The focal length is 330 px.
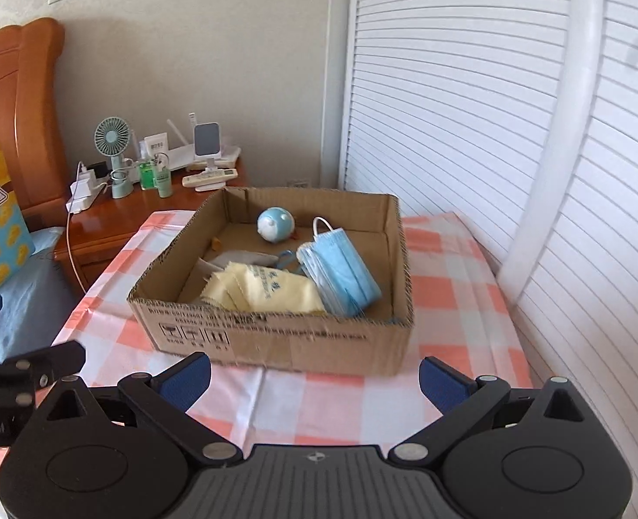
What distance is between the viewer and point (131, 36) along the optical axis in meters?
0.63

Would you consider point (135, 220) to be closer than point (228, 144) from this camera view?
Yes

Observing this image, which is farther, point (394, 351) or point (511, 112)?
point (511, 112)

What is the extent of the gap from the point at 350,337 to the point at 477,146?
401 millimetres

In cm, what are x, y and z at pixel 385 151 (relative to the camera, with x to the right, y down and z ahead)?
(16.3, -26.8, 76.2)

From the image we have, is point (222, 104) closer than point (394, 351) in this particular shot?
No

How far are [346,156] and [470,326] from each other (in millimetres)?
782

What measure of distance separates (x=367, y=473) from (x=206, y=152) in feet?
2.53

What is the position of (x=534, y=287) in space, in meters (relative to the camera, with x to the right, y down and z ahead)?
(0.280, 0.032, 0.354)

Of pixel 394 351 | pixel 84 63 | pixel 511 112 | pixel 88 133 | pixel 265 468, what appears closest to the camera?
pixel 265 468

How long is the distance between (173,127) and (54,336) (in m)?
0.64

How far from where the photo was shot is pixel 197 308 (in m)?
0.25

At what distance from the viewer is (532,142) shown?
1.148 feet

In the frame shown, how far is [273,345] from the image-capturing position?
264 millimetres

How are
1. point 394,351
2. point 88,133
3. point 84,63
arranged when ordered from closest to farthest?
point 394,351, point 84,63, point 88,133

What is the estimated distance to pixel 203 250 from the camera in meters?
0.41

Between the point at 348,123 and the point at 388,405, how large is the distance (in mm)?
870

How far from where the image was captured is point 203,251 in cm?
40.8

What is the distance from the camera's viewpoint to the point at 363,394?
0.27 m

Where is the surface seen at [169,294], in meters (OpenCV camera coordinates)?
(-0.163, 0.037, 0.326)

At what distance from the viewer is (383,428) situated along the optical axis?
0.807 feet

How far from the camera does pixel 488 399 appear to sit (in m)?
0.08

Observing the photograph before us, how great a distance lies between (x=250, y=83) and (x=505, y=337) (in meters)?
0.90
